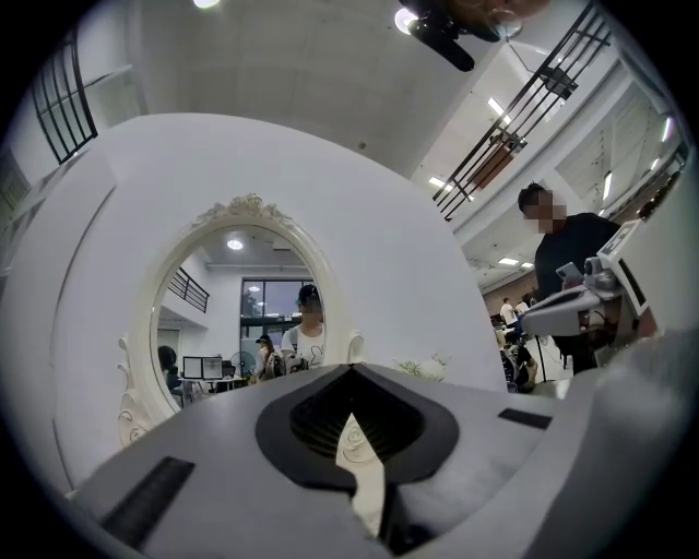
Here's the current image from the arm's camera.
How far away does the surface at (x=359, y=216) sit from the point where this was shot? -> About 2.1 ft
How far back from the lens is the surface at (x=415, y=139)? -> About 10.8 ft
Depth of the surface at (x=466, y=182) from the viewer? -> About 8.2 ft
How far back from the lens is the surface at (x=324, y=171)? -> About 2.4 ft
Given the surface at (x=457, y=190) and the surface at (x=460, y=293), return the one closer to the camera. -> The surface at (x=460, y=293)
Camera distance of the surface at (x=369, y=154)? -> About 12.5 ft
